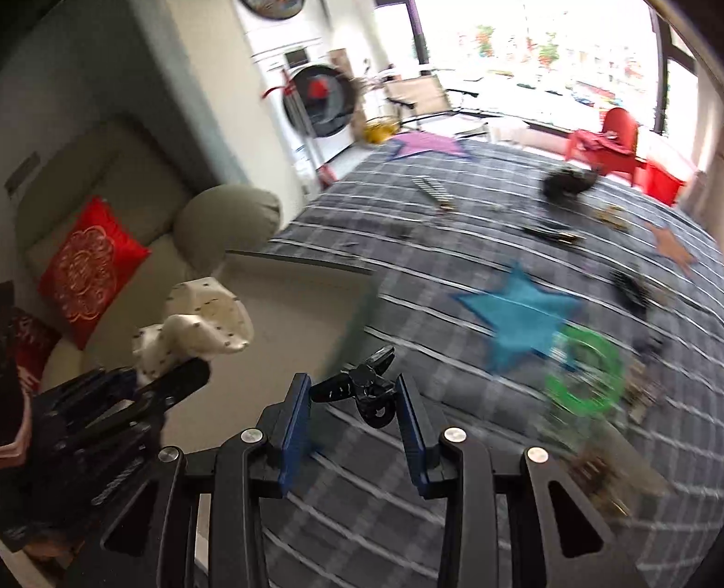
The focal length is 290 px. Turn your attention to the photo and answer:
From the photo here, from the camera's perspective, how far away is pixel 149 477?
0.157 ft

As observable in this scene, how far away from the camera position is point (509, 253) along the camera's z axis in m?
0.280

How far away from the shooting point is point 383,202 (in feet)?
1.259

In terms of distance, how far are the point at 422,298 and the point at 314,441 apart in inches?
6.31

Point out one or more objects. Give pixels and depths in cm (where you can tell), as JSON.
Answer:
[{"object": "washing machine", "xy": [320, 98], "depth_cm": 141.8}, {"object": "red cushion", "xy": [88, 268]}, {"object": "green bangle", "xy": [584, 369]}, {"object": "tray", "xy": [304, 314], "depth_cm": 27.9}]

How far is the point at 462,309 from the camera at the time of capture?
25.1 centimetres

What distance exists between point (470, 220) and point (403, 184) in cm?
13.0

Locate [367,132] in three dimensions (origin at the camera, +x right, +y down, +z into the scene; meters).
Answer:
(0.052, -1.205, 1.880)

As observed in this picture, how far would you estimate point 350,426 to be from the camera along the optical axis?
0.205m

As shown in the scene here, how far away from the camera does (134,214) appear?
73.5 cm

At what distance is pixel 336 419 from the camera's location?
0.689 feet

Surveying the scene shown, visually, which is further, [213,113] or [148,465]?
[213,113]

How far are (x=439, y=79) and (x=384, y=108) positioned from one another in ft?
1.700

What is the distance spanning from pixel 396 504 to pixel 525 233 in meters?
0.310

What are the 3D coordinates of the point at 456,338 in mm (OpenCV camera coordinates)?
(81, 38, 234)

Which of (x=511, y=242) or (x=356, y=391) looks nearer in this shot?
(x=356, y=391)

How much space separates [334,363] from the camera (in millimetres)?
209

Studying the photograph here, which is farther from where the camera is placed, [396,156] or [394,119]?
[394,119]
